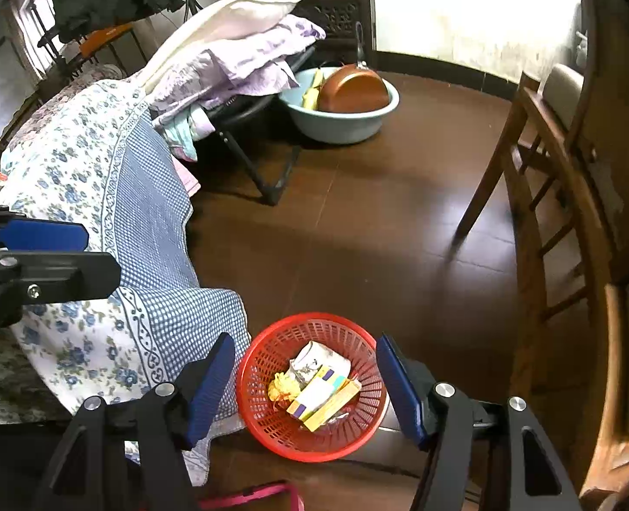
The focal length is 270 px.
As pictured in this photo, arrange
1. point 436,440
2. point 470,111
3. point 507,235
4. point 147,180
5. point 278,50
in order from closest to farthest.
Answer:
point 436,440 → point 147,180 → point 278,50 → point 507,235 → point 470,111

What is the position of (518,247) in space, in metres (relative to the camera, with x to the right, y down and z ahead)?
(0.277, -0.016, 0.286)

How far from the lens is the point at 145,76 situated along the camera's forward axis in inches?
16.71

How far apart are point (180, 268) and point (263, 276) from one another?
0.24 metres

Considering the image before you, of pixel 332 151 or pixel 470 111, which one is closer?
pixel 332 151

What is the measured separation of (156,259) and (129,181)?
0.15m

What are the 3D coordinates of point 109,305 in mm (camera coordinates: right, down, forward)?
(-165, 38, 166)

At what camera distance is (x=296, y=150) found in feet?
2.67

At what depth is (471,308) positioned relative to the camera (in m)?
0.52

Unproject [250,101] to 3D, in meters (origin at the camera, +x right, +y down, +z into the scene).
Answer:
(-0.133, -0.330, 0.487)

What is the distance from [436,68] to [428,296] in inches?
46.89

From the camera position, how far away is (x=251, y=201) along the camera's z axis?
2.414 ft

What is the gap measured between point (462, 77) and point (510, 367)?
1.31 meters

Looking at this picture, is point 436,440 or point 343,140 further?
point 343,140

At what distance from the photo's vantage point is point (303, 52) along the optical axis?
23.49 inches

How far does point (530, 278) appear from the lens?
0.795 ft

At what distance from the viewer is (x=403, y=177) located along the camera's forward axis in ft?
2.38

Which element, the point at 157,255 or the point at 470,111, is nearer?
the point at 157,255

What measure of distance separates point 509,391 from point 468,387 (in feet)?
0.94

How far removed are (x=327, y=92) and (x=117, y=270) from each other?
0.76m

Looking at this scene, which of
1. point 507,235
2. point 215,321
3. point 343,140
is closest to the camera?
point 215,321

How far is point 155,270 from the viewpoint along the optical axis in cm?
31.1

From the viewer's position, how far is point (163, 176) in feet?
1.51
